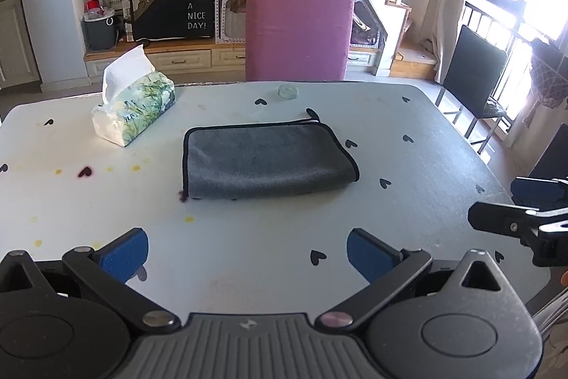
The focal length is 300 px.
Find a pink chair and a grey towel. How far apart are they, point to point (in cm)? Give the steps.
Pink chair: at (299, 34), depth ≈ 186.6 cm
Grey towel: at (267, 161), depth ≈ 52.9 cm
Offset across the image ≈ 89.7 cm
Depth offset = 186.6 - 52.9 = 133.7 cm
Straight-line distance = √(offset across the image² + depth offset²) = √(89.7² + 133.7²) = 161.0 cm
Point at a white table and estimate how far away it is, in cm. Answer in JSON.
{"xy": [47, 197], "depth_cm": 44.5}
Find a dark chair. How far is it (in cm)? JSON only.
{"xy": [478, 80], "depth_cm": 136.5}
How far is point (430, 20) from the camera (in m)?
2.464
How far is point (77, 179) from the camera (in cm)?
48.3
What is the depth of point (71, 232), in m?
0.405
